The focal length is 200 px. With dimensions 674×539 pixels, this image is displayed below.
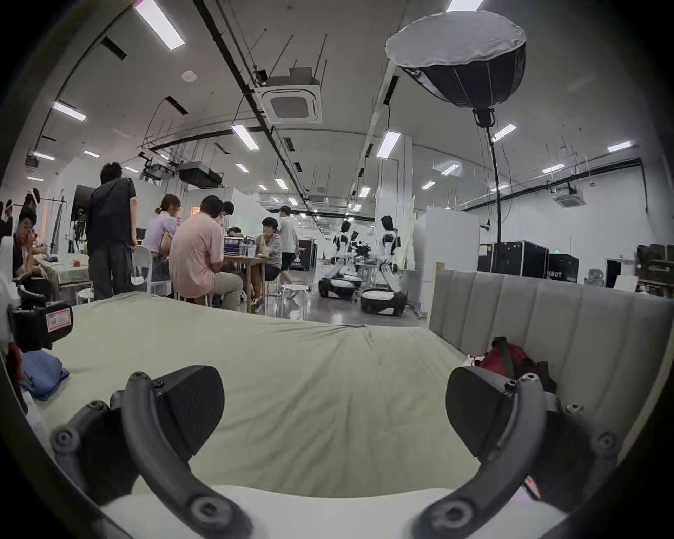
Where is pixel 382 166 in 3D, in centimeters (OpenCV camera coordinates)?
(141.6, -323.7, 565.6)

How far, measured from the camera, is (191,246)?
49.68 inches

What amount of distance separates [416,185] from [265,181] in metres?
5.788

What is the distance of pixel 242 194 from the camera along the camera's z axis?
660.5 centimetres

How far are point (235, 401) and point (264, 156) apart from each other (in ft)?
25.134

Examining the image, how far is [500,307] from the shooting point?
0.527 meters

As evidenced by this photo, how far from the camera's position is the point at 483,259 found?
148.96 inches

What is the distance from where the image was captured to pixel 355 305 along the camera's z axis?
11.309 ft

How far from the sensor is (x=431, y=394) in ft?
1.475

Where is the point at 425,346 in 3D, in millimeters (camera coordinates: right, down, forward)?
(390, 337, 781)

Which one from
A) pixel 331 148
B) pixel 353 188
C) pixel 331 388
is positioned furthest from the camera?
pixel 353 188

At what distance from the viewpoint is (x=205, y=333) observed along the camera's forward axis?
67.4cm

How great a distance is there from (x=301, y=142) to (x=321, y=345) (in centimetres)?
721.5

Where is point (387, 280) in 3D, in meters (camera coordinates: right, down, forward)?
(0.783, 0.161, 3.024)

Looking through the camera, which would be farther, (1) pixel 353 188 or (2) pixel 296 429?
(1) pixel 353 188

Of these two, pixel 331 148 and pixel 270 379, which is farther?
pixel 331 148

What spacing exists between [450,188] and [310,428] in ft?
26.967

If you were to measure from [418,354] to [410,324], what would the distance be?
2.062 m

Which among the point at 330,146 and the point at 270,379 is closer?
the point at 270,379

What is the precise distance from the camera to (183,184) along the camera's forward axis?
221.22 inches

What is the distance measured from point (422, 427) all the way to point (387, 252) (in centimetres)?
267.4

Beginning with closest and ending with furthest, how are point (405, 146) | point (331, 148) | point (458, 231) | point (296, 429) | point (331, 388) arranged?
point (296, 429) < point (331, 388) < point (458, 231) < point (405, 146) < point (331, 148)

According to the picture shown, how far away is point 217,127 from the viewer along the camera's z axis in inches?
161.65
